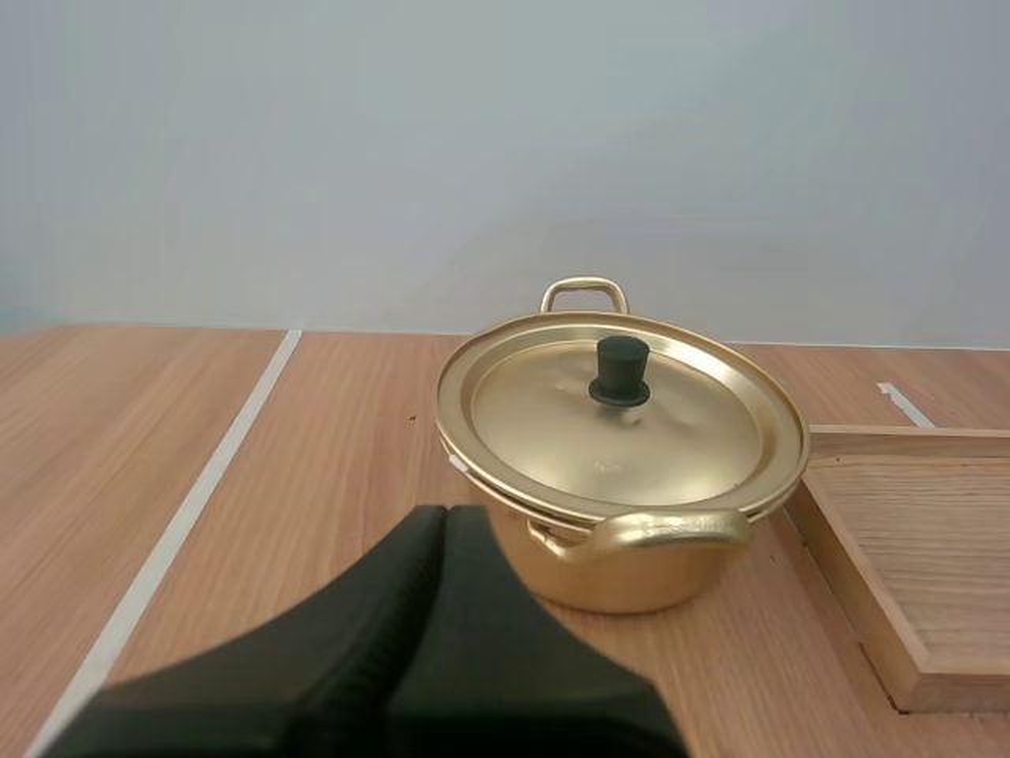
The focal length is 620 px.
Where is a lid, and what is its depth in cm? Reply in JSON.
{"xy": [587, 414], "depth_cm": 27.0}
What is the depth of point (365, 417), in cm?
39.1
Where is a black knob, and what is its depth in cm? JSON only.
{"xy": [622, 356], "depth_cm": 26.8}
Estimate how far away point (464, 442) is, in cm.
25.6
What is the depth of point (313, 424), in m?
0.384
